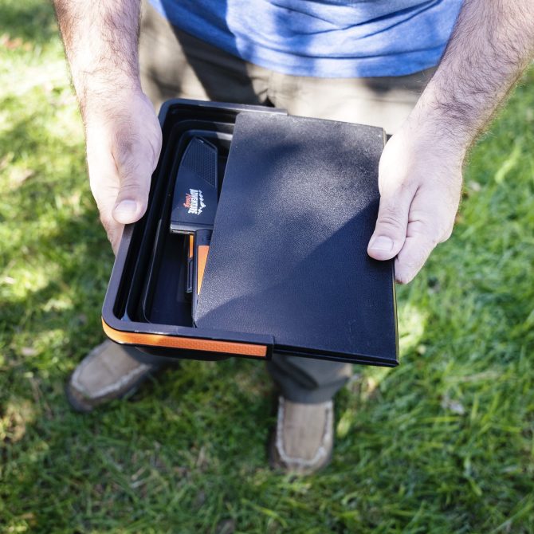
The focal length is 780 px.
The range from the camera to the cutting board kit is 82.7 centimeters.
The camera's distance to the black plastic case comes out to 88.8 centimeters.
Looking through the camera, the brown leather shoe seen at (105, 376) is about 123.7 centimeters away.
